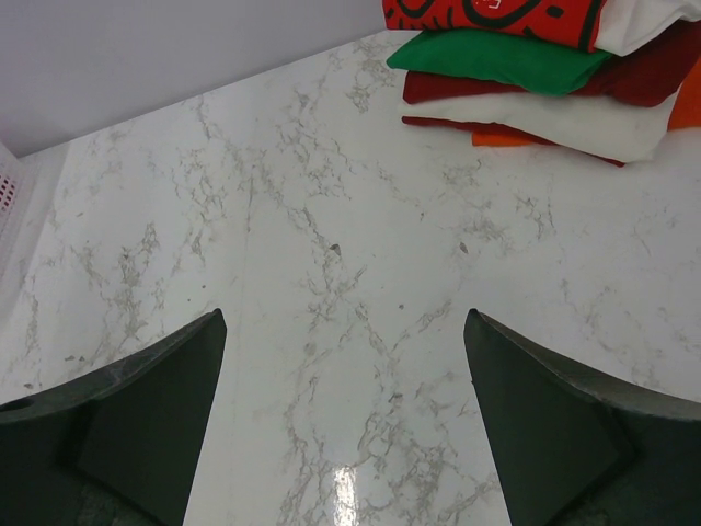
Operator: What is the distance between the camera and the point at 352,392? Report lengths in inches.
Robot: 15.0 inches
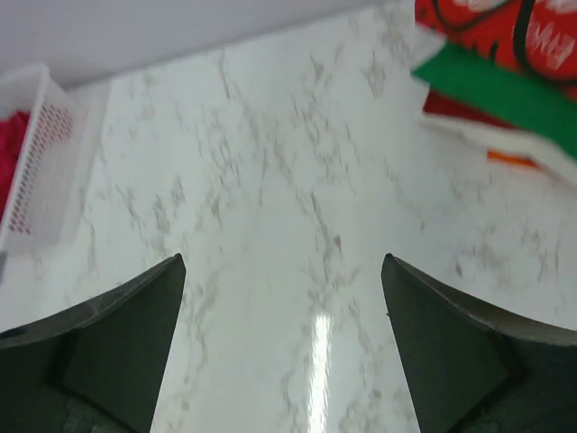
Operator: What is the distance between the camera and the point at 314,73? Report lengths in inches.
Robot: 18.9 inches
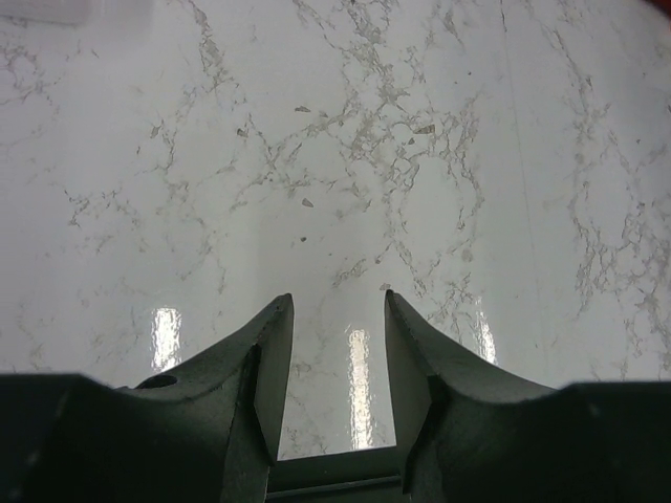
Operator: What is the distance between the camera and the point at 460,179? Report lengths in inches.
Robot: 16.5 inches
